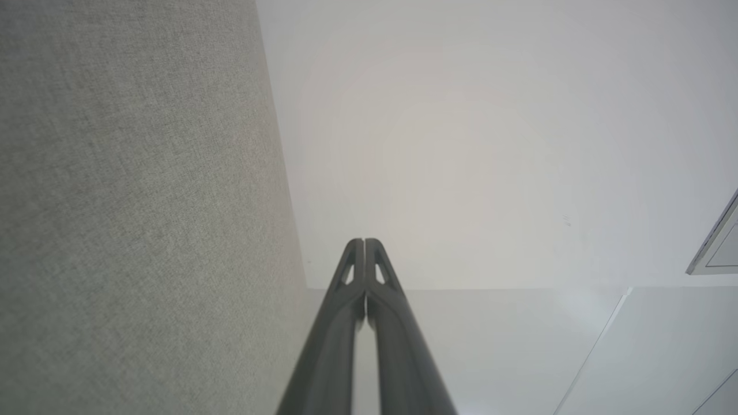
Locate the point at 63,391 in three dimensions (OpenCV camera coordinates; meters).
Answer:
(-0.142, 0.090, 0.122)

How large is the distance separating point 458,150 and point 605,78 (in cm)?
26.8

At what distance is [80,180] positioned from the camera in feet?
0.426

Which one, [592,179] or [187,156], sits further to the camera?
[592,179]

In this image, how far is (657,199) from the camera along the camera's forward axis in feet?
1.763

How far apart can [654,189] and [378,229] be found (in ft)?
1.846

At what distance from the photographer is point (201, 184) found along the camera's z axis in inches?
8.58

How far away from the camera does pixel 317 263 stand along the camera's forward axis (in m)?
0.751

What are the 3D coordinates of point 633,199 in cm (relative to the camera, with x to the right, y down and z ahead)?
(52.7, -0.1, 54.4)

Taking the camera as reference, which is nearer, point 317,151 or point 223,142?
point 223,142

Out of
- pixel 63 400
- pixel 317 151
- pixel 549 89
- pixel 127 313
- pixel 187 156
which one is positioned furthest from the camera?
pixel 317 151

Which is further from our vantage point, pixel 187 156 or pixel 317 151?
pixel 317 151

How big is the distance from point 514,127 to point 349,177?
34.1cm

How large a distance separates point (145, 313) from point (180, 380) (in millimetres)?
64

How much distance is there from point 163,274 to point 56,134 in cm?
9.8

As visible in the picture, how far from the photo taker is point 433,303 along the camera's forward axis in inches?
29.49

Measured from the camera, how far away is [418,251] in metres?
0.685

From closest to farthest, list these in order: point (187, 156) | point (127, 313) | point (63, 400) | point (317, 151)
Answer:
1. point (63, 400)
2. point (127, 313)
3. point (187, 156)
4. point (317, 151)

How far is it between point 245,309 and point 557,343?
812mm

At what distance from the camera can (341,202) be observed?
26.35 inches

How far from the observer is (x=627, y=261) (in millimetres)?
602

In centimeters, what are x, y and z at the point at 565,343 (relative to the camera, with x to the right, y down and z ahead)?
(52.2, 37.9, 72.9)

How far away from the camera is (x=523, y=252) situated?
64.1 centimetres
